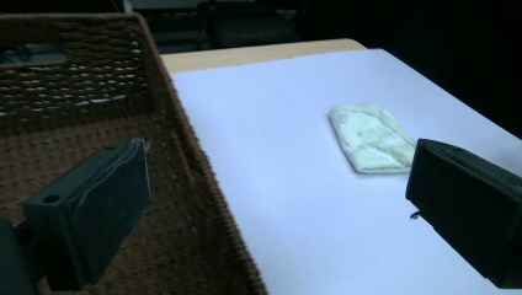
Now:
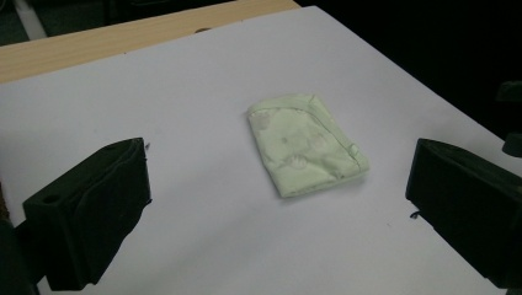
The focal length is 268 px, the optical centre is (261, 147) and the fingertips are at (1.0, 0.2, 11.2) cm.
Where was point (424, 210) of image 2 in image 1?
[476, 94]
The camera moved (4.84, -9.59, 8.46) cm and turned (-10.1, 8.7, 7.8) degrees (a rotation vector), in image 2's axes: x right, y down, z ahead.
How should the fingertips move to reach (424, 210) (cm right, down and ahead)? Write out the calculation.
In image 1: (476, 94)
Lens distortion: small
With the camera's turn undone = (476, 94) rotated by (10.1, -8.7, -7.8) degrees = (414, 25)
Disparity in y = 25 - 210 = -185 px
Pixels from centre = 25 - 147 = -122 px
Depth = (focal length · move down - pixels from centre · move ahead) / disparity = (268 · (-9.59) - (-122) · 8.46) / (-185) = (-2570.12 - (-1032.12)) / (-185) = -1538 / (-185) = 8.3 cm
Right of the camera = (x - centre x) · depth / focal length = (424 - 261) · 8.3 / 268 = 5.0 cm
Down from the camera = (y - centre y) · depth / focal length = (210 - 147) · 8.3 / 268 = 2.0 cm
From the fingertips = (right, down, depth) - fingertips = (5.0, 2.0, 8.3) - (1.0, 0.2, 11.2) = (4.0, 1.8, -2.9) cm
Would closing now pinch that exact spot? maybe
